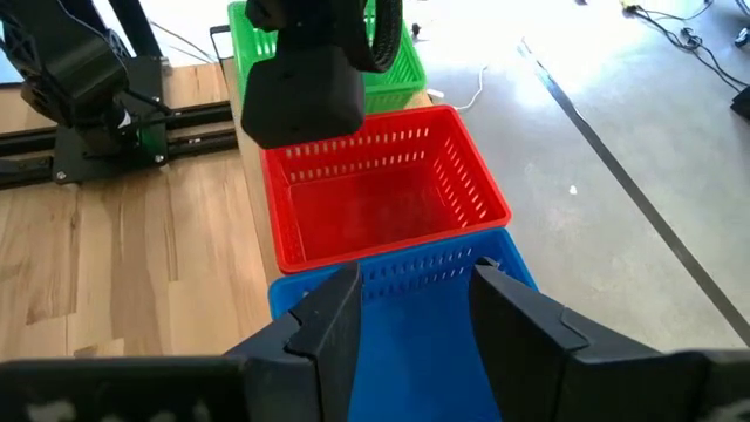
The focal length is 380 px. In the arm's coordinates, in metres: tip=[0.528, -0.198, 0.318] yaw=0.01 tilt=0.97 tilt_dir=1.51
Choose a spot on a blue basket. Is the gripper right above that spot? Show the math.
Blue basket: at (420, 379)
Going straight down, the gripper lands at: (373, 388)
Offset right in the image: about 0.031 m
Offset up in the image: about 0.007 m
Image right, in the arm's axes = (cos(yaw), sin(yaw)) = (cos(0.01), sin(0.01)) = (1.000, 0.010)
Image up, in the arm's axes = (-sin(yaw), cos(yaw)) = (-0.010, 1.000)
Move = offset right * image right + offset up * image up = 0.031 * (1.000, 0.010) + 0.007 * (-0.010, 1.000) = (0.031, 0.007) m
Goal = tip + move = (0.528, -0.198) + (0.031, 0.007) = (0.559, -0.191) m
Length of the move = sqrt(0.031^2 + 0.007^2) = 0.032 m
Lined up (within 0.02 m)? 0.032 >= 0.02, so no
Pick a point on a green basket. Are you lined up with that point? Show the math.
Green basket: at (391, 87)
Going straight down, the gripper lands at: (373, 388)
Offset right in the image: about 0.011 m
Offset up in the image: about 0.286 m
Image right, in the arm's axes = (cos(yaw), sin(yaw)) = (cos(0.01), sin(0.01)) = (1.000, 0.010)
Image up, in the arm's axes = (-sin(yaw), cos(yaw)) = (-0.010, 1.000)
Move = offset right * image right + offset up * image up = 0.011 * (1.000, 0.010) + 0.286 * (-0.010, 1.000) = (0.008, 0.286) m
Goal = tip + move = (0.528, -0.198) + (0.008, 0.286) = (0.536, 0.088) m
Length of the move = sqrt(0.008^2 + 0.286^2) = 0.286 m
Lined up (within 0.02 m)? 0.286 >= 0.02, so no
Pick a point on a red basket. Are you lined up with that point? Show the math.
Red basket: at (379, 191)
Going straight down, the gripper lands at: (373, 388)
Offset right in the image: about 0.001 m
Offset up in the image: about 0.163 m
Image right, in the arm's axes = (cos(yaw), sin(yaw)) = (cos(0.01), sin(0.01)) = (1.000, 0.010)
Image up, in the arm's axes = (-sin(yaw), cos(yaw)) = (-0.010, 1.000)
Move = offset right * image right + offset up * image up = 0.001 * (1.000, 0.010) + 0.163 * (-0.010, 1.000) = (-0.001, 0.163) m
Goal = tip + move = (0.528, -0.198) + (-0.001, 0.163) = (0.527, -0.035) m
Length of the move = sqrt((-0.001)^2 + 0.163^2) = 0.163 m
Lined up (within 0.02 m)? 0.163 >= 0.02, so no
